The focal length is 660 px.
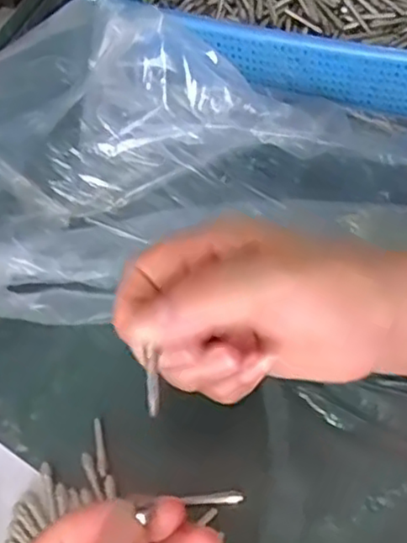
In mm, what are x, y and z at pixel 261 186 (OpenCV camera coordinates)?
(33, -49, 370)

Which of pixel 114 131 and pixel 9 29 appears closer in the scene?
pixel 114 131

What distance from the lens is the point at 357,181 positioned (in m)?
0.363

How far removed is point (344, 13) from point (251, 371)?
27.4cm

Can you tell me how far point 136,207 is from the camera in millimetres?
375

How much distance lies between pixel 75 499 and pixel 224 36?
0.890 ft

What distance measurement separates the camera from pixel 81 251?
14.29 inches

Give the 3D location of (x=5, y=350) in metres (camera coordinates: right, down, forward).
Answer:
(-0.106, 0.042, 0.362)

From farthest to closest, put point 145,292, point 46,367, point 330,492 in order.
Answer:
1. point 46,367
2. point 330,492
3. point 145,292

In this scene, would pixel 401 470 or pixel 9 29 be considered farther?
pixel 9 29

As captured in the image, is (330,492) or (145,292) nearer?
(145,292)

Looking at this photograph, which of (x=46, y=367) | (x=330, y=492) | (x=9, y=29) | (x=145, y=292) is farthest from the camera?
(x=9, y=29)

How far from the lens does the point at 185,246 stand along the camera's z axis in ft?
0.913

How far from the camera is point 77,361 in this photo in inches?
14.11

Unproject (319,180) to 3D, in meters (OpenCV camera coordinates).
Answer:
(0.066, -0.052, 0.365)

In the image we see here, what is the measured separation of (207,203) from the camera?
37.5cm

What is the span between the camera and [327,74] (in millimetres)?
409

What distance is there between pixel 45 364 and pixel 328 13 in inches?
11.45

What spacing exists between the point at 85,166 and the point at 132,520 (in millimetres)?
205

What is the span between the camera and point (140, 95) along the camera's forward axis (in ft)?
1.204

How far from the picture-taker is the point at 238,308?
0.252m

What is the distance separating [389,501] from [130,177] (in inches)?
8.47

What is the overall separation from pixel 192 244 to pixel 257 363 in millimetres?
59
